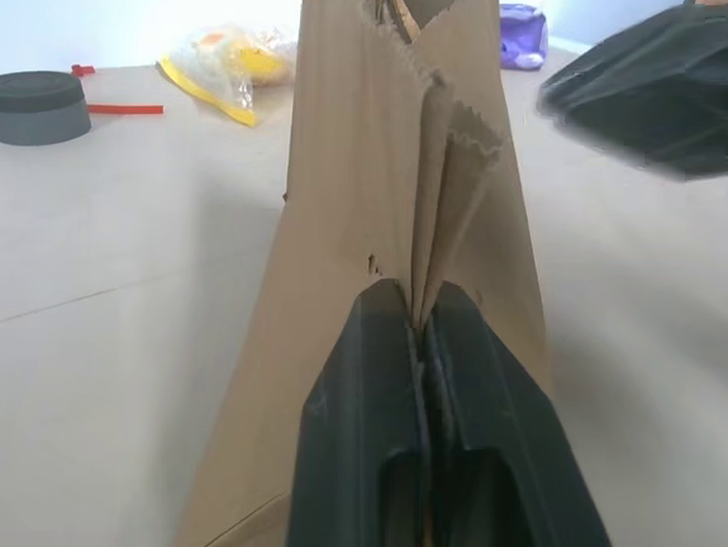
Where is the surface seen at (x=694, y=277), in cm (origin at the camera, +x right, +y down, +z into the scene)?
(17.8, 0.2, 26.6)

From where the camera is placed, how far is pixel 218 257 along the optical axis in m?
0.252

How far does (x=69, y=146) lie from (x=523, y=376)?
0.383m

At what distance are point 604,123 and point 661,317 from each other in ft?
0.541

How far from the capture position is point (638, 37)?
0.105 metres

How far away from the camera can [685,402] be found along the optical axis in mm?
194

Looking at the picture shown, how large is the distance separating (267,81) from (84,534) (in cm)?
39.5

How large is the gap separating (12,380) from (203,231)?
11.8cm

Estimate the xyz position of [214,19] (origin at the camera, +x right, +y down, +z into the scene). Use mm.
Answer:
(-160, -273, 525)

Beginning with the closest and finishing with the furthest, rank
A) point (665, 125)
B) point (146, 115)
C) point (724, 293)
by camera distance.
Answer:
point (665, 125)
point (724, 293)
point (146, 115)

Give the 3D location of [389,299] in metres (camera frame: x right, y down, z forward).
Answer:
(0.004, 0.004, 0.073)

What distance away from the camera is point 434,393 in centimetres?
6.5

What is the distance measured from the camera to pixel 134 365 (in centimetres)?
19.0

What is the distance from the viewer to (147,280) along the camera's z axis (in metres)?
0.233

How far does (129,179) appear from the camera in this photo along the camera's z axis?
12.45 inches

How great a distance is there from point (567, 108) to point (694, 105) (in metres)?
0.025

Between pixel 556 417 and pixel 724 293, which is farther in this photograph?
pixel 724 293

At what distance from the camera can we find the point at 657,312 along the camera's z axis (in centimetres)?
23.9

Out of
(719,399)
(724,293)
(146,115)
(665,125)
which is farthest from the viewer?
(146,115)

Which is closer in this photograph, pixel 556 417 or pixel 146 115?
pixel 556 417

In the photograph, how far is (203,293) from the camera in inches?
8.99

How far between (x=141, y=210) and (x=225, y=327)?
11.7 cm

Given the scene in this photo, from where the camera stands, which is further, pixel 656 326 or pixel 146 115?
pixel 146 115
